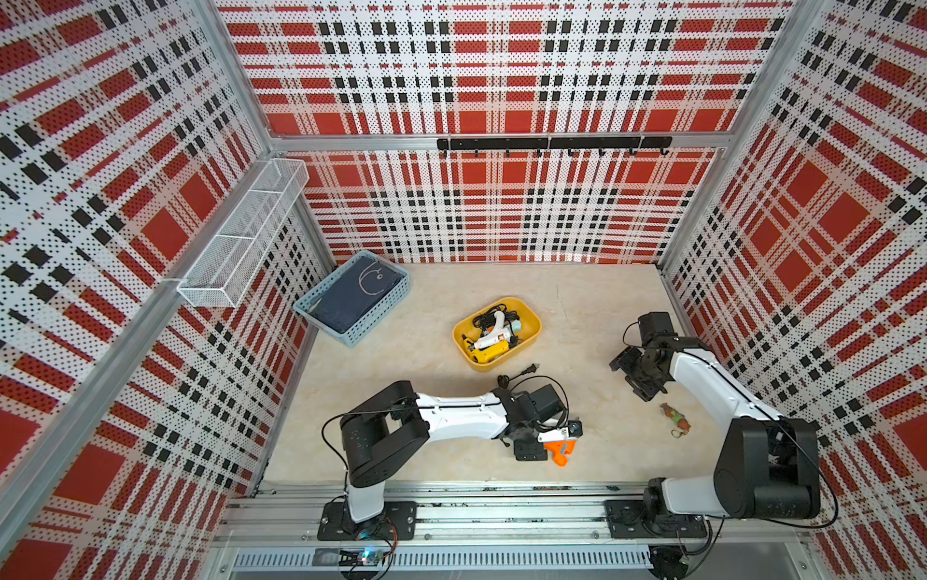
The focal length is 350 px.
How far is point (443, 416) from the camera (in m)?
0.508
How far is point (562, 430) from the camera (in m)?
0.739
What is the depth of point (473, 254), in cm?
127.6
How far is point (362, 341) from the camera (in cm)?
104.3
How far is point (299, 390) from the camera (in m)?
0.953
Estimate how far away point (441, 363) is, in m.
0.986
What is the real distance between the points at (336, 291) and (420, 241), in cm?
32.3
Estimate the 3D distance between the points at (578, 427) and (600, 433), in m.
0.184
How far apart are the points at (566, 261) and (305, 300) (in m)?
0.874
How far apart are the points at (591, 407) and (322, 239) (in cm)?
99.3
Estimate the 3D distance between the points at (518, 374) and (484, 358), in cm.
10.3
